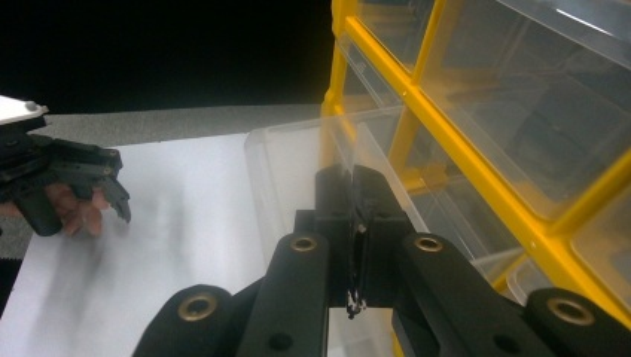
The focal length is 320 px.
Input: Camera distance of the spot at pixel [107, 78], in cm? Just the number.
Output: 132.5
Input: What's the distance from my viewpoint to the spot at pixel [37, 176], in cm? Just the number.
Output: 27.2
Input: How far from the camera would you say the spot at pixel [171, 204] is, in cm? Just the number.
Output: 39.9
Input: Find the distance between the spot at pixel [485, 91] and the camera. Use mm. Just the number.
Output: 161
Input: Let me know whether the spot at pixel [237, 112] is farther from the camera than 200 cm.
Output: Nope
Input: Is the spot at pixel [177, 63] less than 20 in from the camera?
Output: Nope
